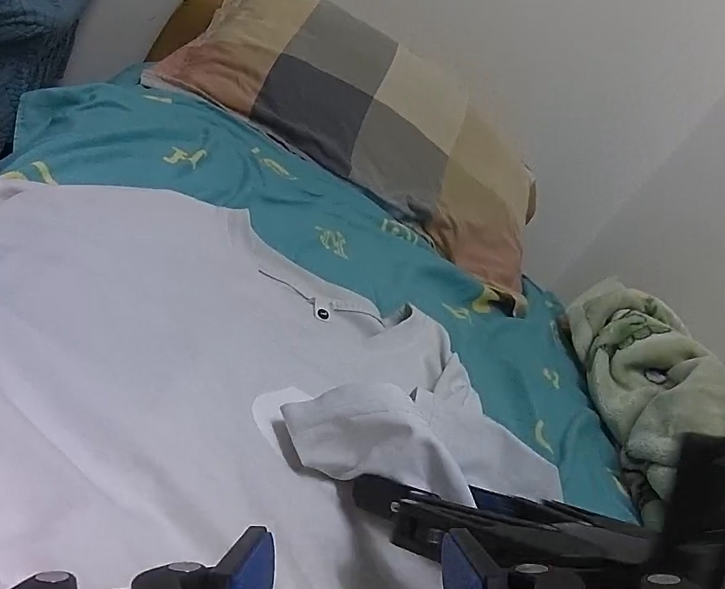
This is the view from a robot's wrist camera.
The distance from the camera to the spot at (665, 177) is 1396mm.
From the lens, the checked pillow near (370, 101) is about 969mm away.
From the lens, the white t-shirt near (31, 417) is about 238mm away.
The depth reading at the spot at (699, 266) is 1189mm.
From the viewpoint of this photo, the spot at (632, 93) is 1321mm away.
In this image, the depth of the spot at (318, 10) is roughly 982mm.
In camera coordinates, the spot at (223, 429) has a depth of 301mm.
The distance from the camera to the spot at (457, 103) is 1101mm.
